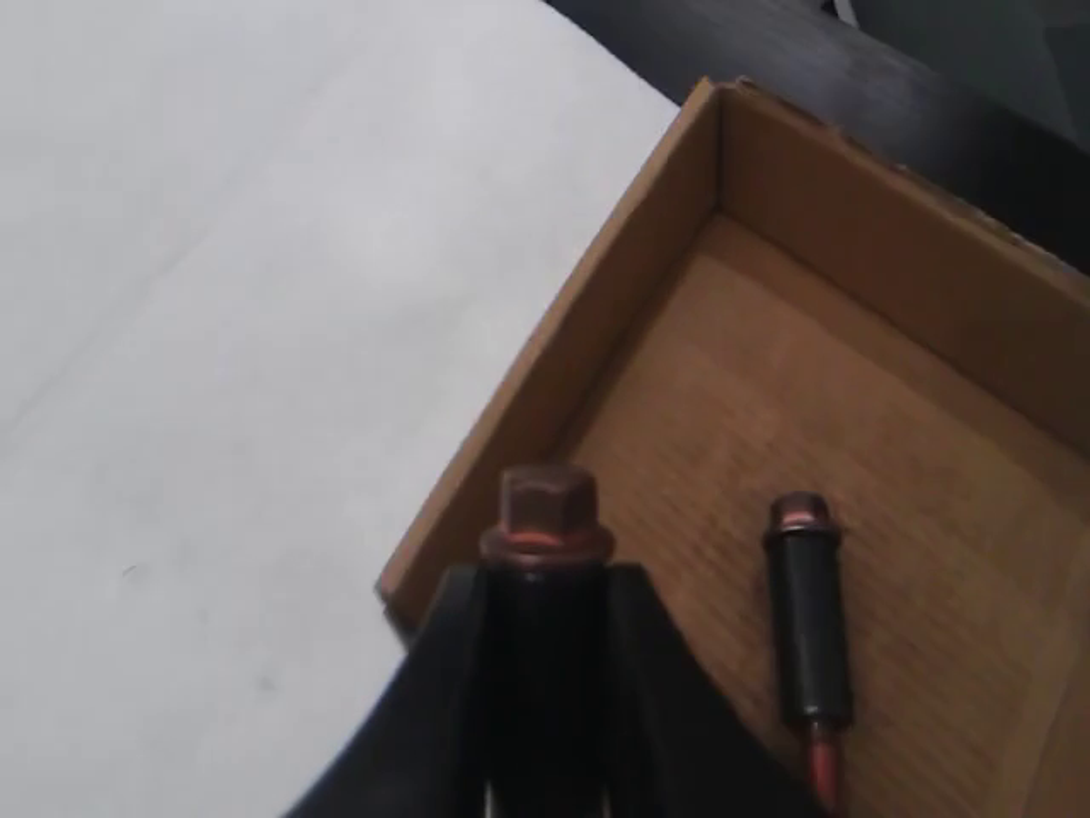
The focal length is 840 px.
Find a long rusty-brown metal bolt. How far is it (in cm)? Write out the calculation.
Pixel: (550, 529)
Opposite edges: (547, 466), (547, 568)
Size in the image = 568 - 466 = 102 px
Real size ~ 1.4 cm
Distance = focal length * real size / size in the image = 840 * 1.4 / 102 = 11.5 cm
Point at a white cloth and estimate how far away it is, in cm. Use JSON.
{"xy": [293, 220], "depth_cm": 25.9}
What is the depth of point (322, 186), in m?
0.265
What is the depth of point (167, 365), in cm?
23.7
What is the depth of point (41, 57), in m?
0.300
